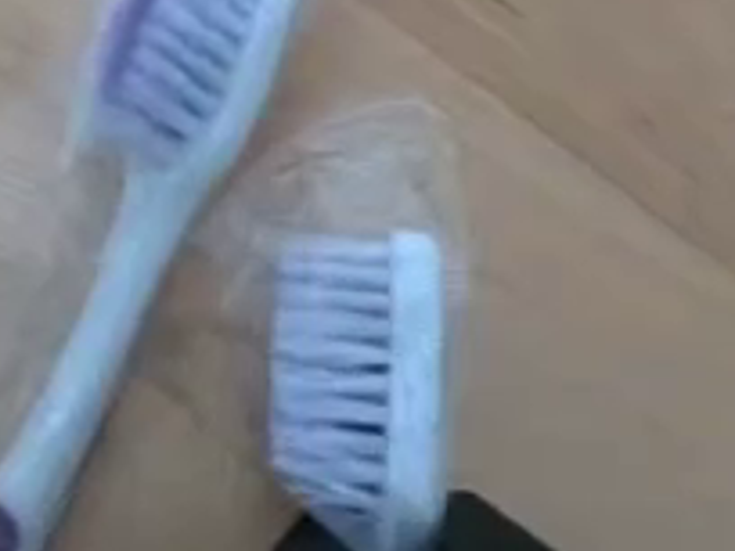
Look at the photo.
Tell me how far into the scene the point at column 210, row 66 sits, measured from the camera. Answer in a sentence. I'd say 10 centimeters.
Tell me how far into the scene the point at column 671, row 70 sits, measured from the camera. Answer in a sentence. I'd say 11 centimeters.
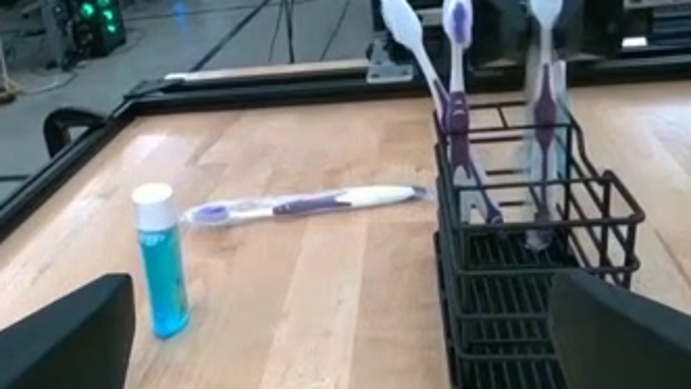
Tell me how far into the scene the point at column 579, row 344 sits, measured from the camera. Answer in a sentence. I'd say 10 centimeters.
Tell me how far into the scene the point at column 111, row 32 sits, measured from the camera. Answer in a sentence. I'd say 464 centimeters.
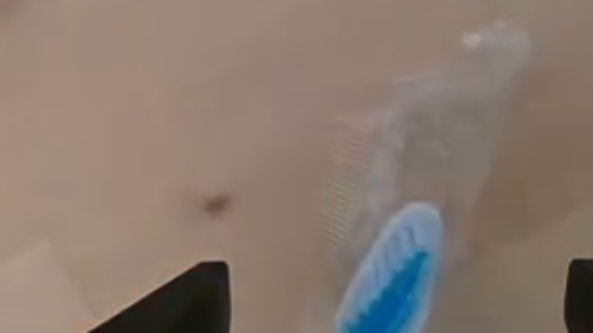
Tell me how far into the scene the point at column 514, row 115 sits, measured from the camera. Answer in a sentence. I'd say 12 centimeters.
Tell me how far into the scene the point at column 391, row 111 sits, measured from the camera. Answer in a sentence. I'd say 13 centimeters.
